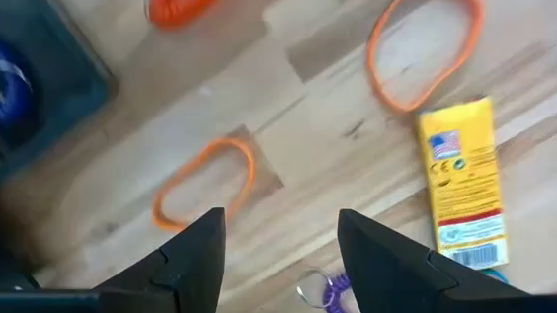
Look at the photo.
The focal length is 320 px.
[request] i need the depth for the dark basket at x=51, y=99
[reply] 18.6 cm
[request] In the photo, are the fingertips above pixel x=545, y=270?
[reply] yes
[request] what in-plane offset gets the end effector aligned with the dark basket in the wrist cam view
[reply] left 12.6 cm; up 3.1 cm
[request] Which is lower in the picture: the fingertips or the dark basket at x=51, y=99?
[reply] the fingertips
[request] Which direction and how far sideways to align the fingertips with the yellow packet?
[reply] right 10.3 cm
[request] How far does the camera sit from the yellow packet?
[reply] 16.8 cm
